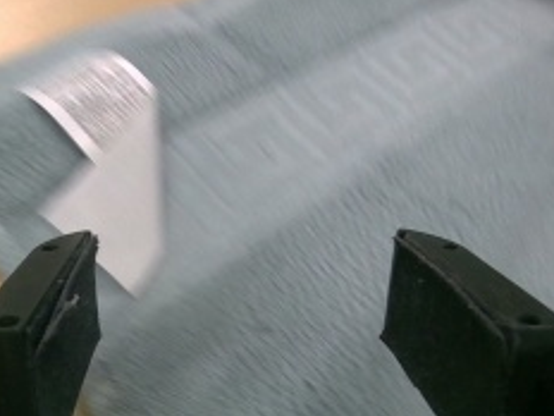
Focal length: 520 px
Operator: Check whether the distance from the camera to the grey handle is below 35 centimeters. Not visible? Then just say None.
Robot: None
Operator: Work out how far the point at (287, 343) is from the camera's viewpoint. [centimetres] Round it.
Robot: Approximately 14 centimeters.
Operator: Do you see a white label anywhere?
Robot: Yes.
